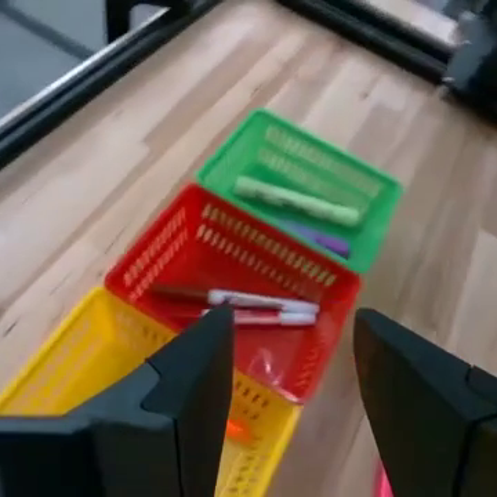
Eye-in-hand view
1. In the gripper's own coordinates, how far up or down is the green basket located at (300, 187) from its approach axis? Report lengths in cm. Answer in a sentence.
The gripper should go 3.3 centimeters down.
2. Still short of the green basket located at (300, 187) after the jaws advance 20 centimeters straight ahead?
yes
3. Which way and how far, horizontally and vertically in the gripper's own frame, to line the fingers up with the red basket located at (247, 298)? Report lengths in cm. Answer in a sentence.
Shift 2.3 centimeters left and 9.9 centimeters down.
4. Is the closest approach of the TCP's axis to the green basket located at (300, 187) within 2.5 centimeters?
no
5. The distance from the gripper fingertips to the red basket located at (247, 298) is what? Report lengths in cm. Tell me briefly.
24.4 centimeters from the fingertips.
